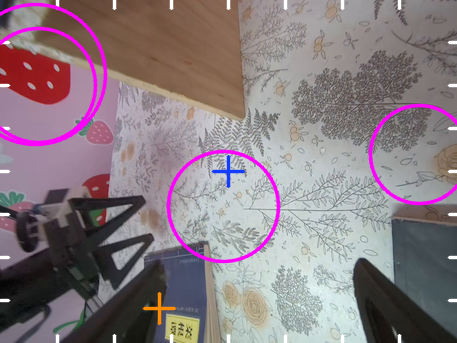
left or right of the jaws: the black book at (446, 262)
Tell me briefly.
Going by the photo, right.

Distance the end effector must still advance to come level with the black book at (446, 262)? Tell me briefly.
Around 1.5 inches to go.

